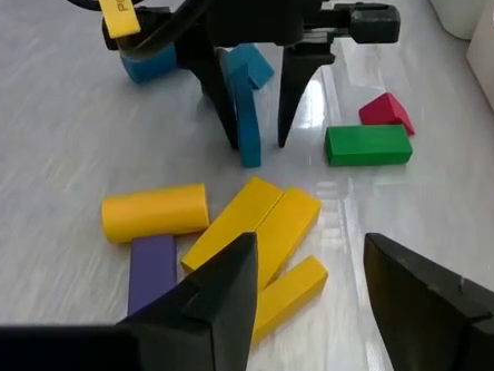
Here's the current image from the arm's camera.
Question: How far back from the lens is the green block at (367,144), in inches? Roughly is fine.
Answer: 11 in

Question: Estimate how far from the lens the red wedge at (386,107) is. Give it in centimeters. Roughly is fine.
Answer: 29 cm

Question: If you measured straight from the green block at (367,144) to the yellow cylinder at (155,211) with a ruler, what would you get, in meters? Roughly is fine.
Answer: 0.16 m

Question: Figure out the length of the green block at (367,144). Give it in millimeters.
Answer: 64 mm

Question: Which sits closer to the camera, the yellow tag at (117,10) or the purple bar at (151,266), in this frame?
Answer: the yellow tag

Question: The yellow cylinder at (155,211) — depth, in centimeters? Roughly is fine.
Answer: 21 cm

